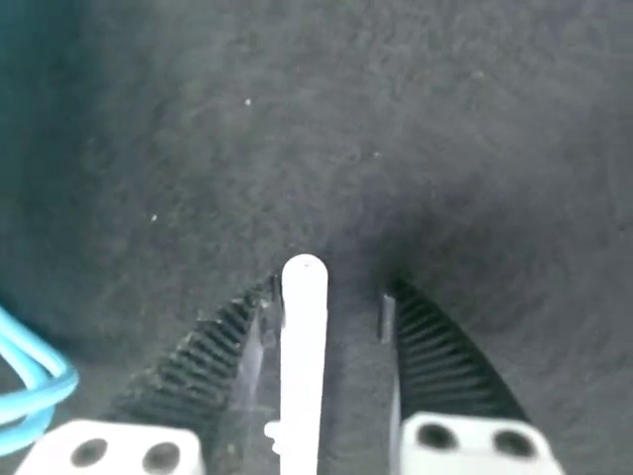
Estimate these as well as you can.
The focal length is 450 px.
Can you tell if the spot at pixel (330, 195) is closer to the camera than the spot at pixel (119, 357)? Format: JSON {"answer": true}
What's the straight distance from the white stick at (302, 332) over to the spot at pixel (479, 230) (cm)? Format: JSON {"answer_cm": 6.0}
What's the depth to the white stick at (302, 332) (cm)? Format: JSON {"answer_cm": 13.8}
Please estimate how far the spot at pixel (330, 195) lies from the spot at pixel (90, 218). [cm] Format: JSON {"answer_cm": 6.8}
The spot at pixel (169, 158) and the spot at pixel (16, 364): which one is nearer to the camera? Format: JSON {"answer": "spot at pixel (169, 158)"}
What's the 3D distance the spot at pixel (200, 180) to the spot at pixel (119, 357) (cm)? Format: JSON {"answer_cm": 7.4}
